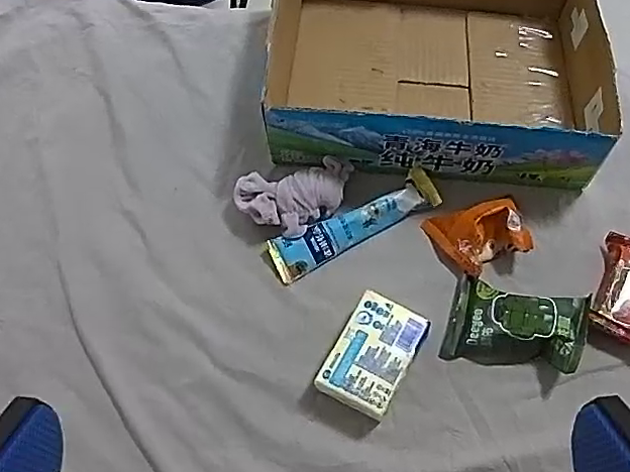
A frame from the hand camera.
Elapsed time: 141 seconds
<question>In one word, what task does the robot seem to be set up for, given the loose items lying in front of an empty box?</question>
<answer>Packing</answer>
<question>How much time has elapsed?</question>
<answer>The elapsed time is 141 seconds.</answer>
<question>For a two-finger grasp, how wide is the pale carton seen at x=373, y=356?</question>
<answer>around 61 millimeters</answer>
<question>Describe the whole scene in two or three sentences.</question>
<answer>An open cardboard box with Chinese writing on its side sits at the top of a surface covered with a wrinkled grey cloth. In front of it lie a crumpled pale pinkish fabric item, a long blue packet, an orange wrapper, a green packet, a pale carton and part of a red packet. Two blue gripper tips show at the bottom corners.</answer>
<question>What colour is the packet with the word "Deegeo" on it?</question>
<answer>The packet is dark green.</answer>
